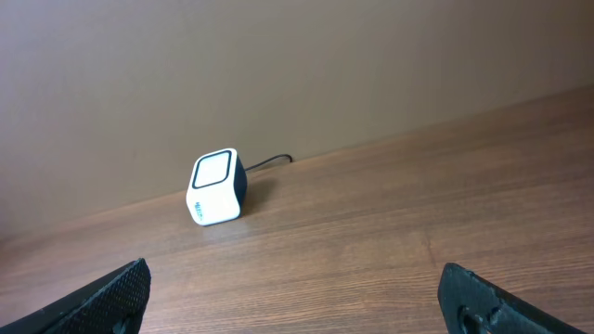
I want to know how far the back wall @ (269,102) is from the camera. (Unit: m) 0.595 m
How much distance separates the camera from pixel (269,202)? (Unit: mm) 525 mm
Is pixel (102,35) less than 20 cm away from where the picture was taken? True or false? false
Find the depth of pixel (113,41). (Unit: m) 0.562 m
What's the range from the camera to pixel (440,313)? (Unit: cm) 25.8 cm
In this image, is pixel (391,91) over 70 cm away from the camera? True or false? false
